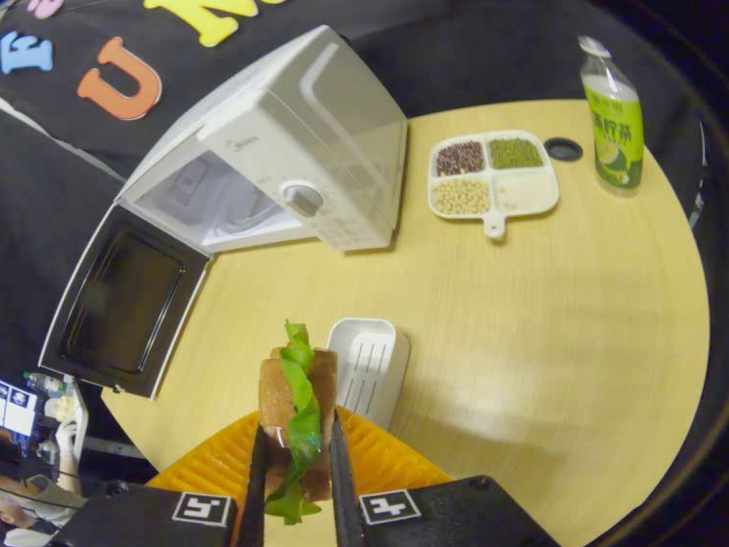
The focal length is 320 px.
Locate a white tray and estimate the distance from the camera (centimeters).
[369, 368], 28.0 cm
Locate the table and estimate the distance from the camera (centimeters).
[535, 342], 23.2 cm
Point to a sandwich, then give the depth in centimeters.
[298, 410], 10.7 cm
